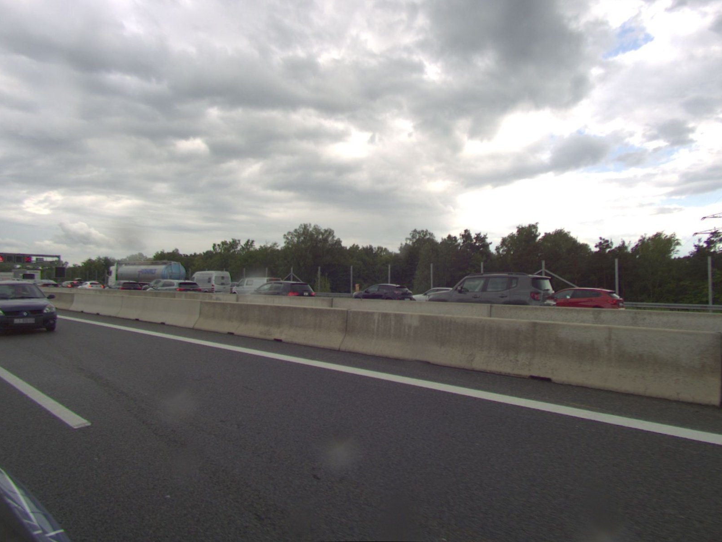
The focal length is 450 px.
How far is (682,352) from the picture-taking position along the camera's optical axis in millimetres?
5239

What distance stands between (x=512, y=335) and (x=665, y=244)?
207 feet

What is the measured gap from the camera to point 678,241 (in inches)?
2253

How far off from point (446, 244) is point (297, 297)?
191ft

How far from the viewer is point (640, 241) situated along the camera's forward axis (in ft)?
199

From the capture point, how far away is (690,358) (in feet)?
16.9

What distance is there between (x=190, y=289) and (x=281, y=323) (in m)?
19.1

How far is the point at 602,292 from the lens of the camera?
61.4ft

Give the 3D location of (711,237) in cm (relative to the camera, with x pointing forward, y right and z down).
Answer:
(5422, 4330, -402)

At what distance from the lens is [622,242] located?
7450cm

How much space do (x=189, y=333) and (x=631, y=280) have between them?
198 feet

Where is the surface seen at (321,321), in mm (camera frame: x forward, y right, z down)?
(9449, -819, 1027)

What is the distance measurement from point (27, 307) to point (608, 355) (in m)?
16.7

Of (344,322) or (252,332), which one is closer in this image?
(344,322)

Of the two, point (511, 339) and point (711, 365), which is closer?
point (711, 365)

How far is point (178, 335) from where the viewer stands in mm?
11983

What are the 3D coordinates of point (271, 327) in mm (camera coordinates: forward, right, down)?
(10629, -2077, 1286)

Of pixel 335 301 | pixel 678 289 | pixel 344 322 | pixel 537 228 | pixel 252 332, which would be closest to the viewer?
pixel 344 322

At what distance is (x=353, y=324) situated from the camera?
8.78 metres

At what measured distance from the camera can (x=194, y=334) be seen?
12089 mm

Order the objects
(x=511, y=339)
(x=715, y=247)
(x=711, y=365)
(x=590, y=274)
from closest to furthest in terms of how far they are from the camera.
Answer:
(x=711, y=365) → (x=511, y=339) → (x=715, y=247) → (x=590, y=274)

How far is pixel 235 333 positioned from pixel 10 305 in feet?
28.2

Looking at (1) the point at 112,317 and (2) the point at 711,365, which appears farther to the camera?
(1) the point at 112,317
